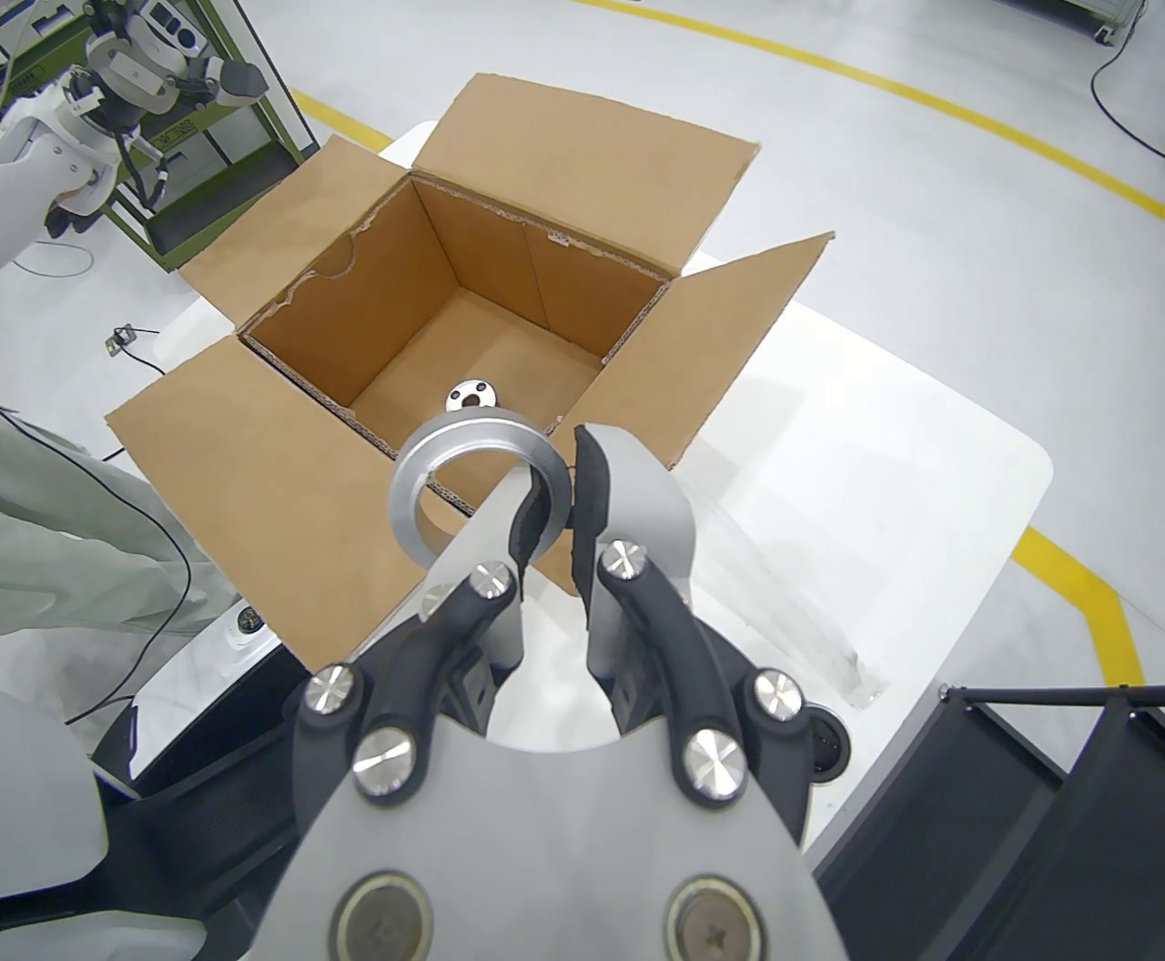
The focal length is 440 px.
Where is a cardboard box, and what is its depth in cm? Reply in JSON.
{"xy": [523, 261], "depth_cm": 42.7}
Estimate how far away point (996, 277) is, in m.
1.138
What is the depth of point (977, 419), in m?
0.399
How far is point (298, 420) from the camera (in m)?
0.318
